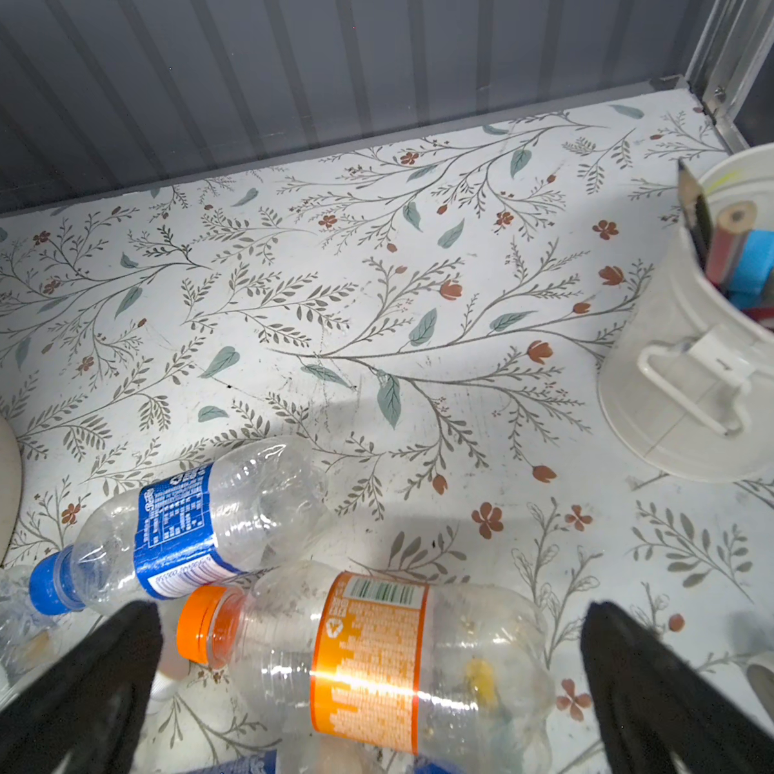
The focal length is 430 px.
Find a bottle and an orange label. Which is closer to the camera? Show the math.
Bottle: at (233, 517), depth ~ 19.9 cm
Orange label: at (366, 654), depth ~ 16.3 cm
Depths: 16.3 < 19.9
Answer: orange label
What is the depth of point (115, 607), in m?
0.211
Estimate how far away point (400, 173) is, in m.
0.377
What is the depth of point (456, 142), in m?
0.383
